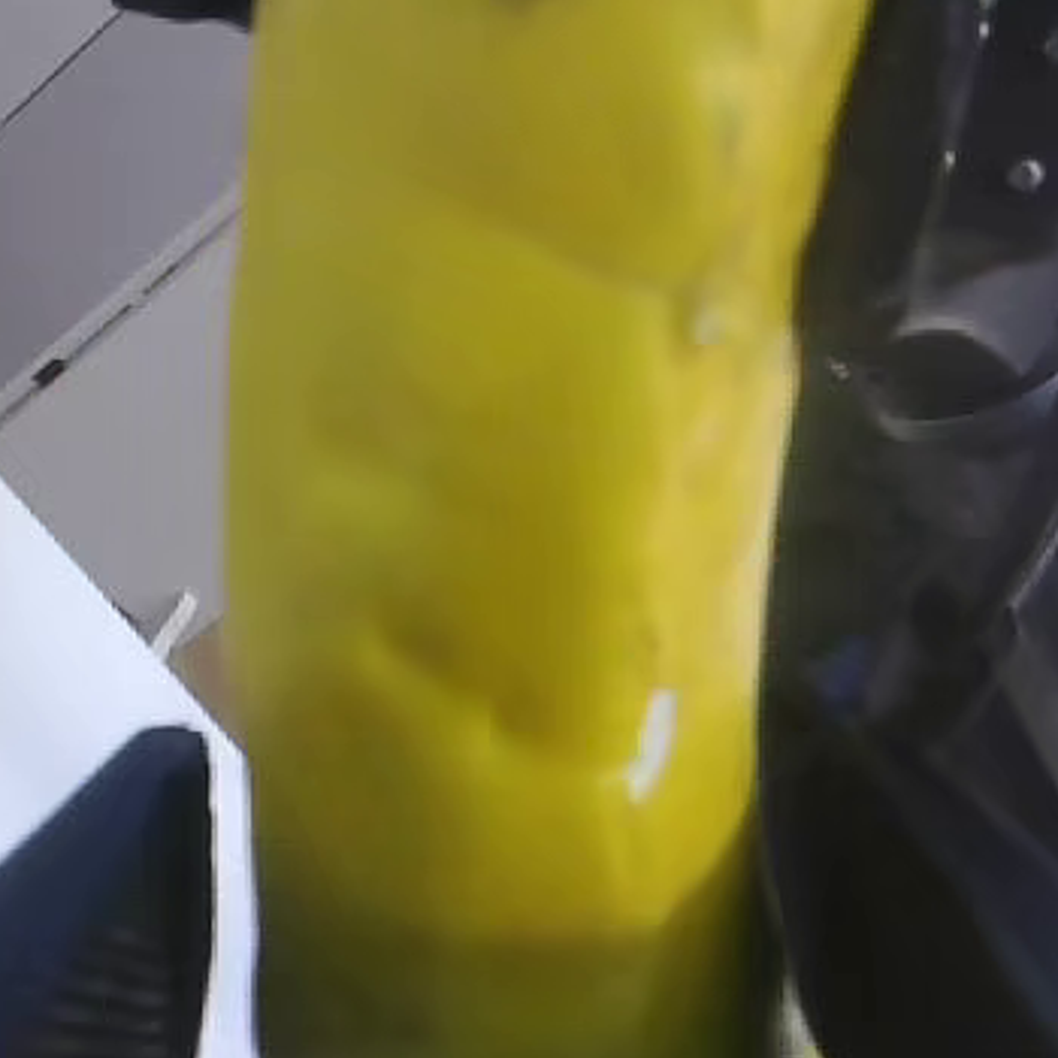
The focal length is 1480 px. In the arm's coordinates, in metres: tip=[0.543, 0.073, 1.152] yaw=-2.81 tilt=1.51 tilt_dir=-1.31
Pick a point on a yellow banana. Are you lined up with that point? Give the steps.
Yellow banana: pixel (518, 370)
Going straight down, the gripper lands: left of the image
Gap right in the image ≈ -0.037 m, after correcting for the viewing angle (in raw pixels, the point is right of the landing spot)
Gap up in the image ≈ -0.014 m
Image right, in the arm's axes = (cos(yaw), sin(yaw)) = (cos(-2.81), sin(-2.81)) = (-0.946, -0.326)
Image up, in the arm's axes = (-sin(yaw), cos(yaw)) = (0.326, -0.946)
Move = gap right × image right + gap up × image up = -0.037 × (-0.946, -0.326) + (-0.014) × (0.326, -0.946) = (0.030, 0.025) m
Target = tip + move = (0.543, 0.073) + (0.030, 0.025) = (0.573, 0.098) m
Distance to move = √(0.030² + 0.025²) = 0.039 m
Lined up (within 0.02 m)? 0.039 ≥ 0.02, so no
